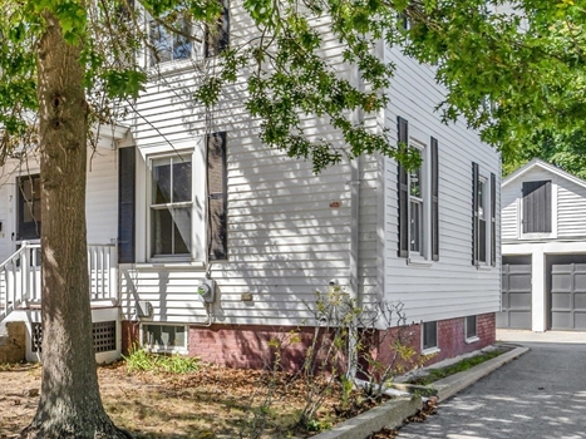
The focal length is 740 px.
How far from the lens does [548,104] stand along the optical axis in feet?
23.7

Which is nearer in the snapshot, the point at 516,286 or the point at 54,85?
the point at 54,85

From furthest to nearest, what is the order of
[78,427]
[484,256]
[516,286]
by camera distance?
[516,286], [484,256], [78,427]

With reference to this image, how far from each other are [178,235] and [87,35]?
5.18 meters

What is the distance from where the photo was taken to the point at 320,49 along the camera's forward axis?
10177mm

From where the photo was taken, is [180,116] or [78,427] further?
[180,116]

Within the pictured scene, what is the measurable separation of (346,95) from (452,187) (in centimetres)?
534

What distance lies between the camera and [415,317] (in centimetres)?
1123

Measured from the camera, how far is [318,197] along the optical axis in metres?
10.1

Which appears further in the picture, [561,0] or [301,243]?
[301,243]

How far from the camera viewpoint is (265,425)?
7.13m

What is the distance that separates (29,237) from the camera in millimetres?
12290

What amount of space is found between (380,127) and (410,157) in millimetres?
1016

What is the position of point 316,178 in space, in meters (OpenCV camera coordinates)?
(0.29, -0.56, 10.16)

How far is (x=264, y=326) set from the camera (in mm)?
10281

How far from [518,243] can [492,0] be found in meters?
18.3

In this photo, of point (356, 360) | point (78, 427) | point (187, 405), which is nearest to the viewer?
point (78, 427)

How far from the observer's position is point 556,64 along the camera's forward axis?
7.07m

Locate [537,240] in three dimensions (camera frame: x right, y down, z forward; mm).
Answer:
(7417, 633, 24190)

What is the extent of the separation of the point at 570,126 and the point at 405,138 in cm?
386

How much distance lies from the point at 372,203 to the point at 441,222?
3158 millimetres

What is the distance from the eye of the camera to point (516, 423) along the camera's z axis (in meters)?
8.53

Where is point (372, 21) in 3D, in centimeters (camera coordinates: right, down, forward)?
(79, -206, 788)
